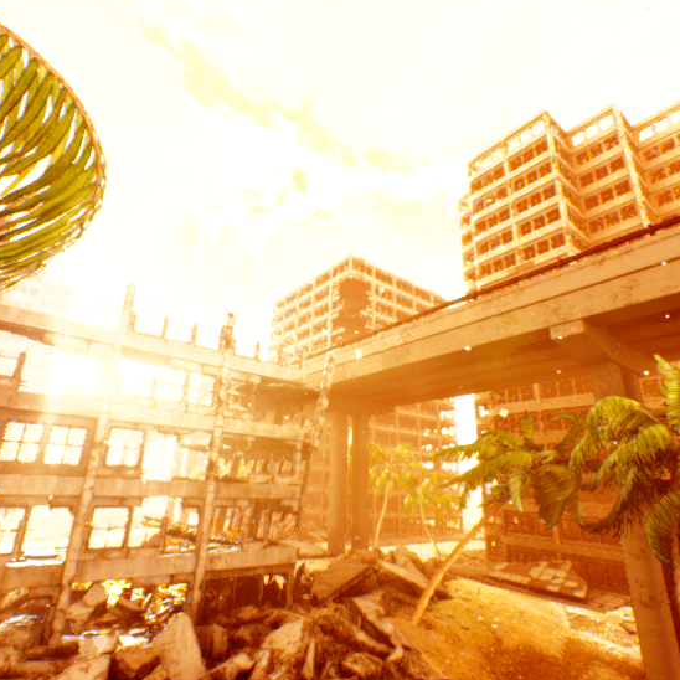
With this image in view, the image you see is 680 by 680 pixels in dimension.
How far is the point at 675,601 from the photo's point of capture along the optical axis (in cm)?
1140

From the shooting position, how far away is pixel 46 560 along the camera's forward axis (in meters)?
14.7

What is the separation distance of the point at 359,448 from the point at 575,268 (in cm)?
2670

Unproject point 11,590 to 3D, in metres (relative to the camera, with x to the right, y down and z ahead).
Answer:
(-17.74, 13.51, 20.47)

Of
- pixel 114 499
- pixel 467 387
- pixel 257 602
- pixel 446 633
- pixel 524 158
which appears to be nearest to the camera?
pixel 114 499

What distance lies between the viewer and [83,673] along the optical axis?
12.2m

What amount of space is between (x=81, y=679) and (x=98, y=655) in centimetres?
74

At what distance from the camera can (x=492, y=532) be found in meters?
44.2

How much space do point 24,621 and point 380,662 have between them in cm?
1252

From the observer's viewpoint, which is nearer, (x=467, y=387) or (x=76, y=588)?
(x=76, y=588)

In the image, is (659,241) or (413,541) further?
(413,541)

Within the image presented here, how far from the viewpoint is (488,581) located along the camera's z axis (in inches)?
1302

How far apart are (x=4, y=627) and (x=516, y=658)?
891 inches

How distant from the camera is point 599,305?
2030cm

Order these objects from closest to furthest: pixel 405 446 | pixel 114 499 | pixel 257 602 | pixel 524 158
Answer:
pixel 114 499
pixel 257 602
pixel 405 446
pixel 524 158

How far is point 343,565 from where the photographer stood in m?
23.0

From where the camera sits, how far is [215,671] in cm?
1320

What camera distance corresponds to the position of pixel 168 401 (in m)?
17.9

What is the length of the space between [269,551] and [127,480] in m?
7.70

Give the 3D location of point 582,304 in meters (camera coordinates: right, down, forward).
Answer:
(12.34, -1.79, 20.89)

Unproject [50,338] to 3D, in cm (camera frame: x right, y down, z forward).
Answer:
(-1178, -7, 1561)

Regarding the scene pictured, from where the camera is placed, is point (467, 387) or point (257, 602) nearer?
point (257, 602)

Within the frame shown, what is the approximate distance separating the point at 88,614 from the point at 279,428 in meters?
11.8
